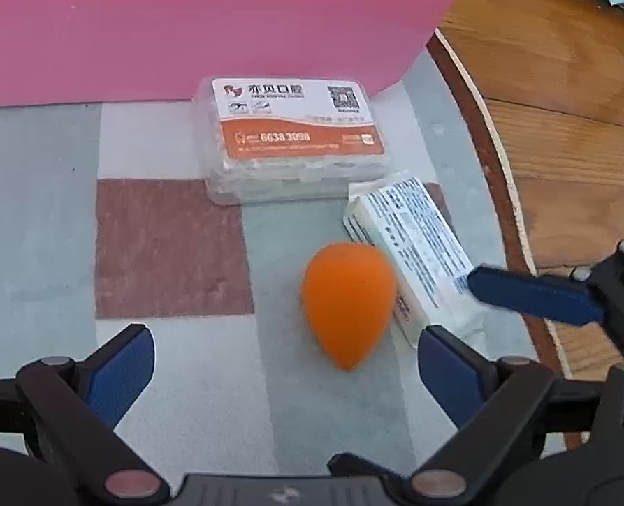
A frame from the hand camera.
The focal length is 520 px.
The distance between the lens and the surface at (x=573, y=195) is three hundred fifty-two millimetres.
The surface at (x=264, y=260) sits two hundred forty-one millimetres from the camera.
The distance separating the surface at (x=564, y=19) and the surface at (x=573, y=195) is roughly two hundred sixty-three millimetres.
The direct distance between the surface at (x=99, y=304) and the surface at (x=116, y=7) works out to one hundred twenty-seven millimetres.
